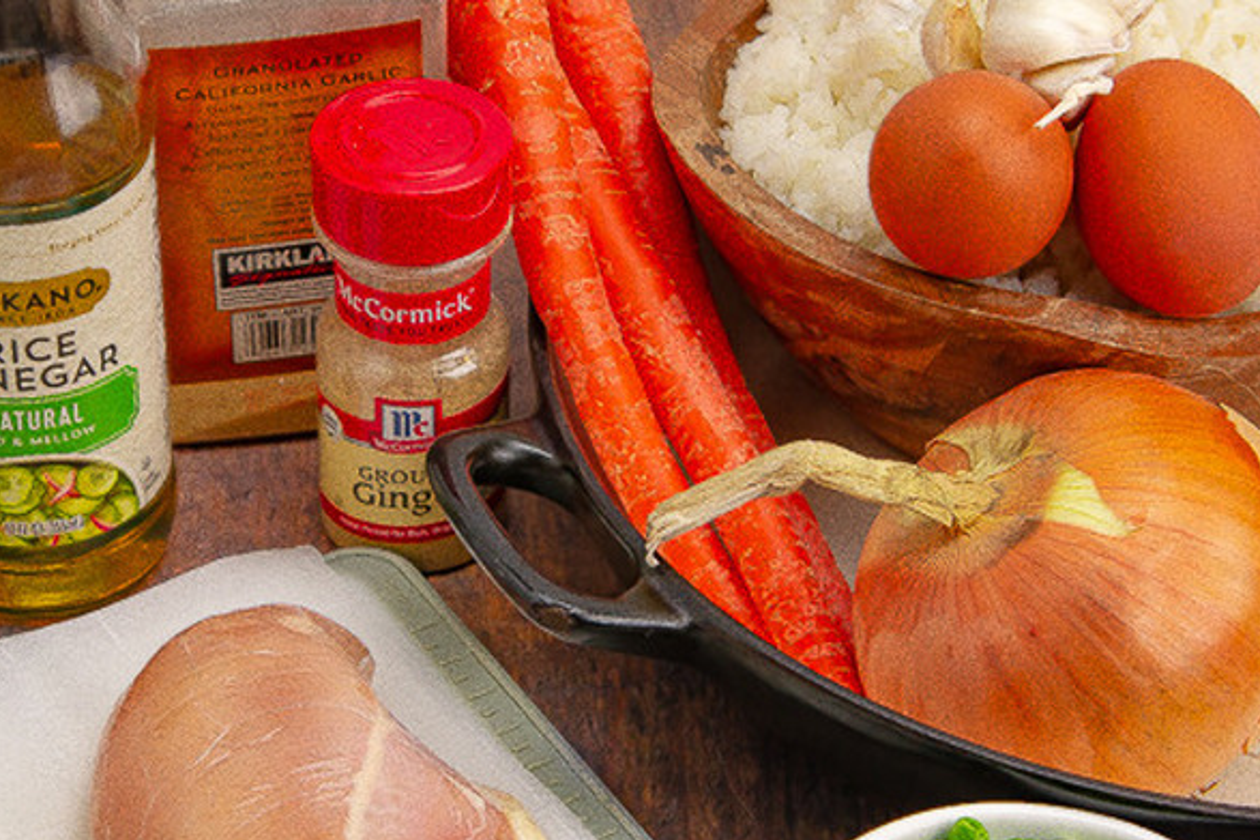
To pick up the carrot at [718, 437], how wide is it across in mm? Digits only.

20

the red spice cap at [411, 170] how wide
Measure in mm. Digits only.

40

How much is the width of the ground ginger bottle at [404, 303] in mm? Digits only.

37

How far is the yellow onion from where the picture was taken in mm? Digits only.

651

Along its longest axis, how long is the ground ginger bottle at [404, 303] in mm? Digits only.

100

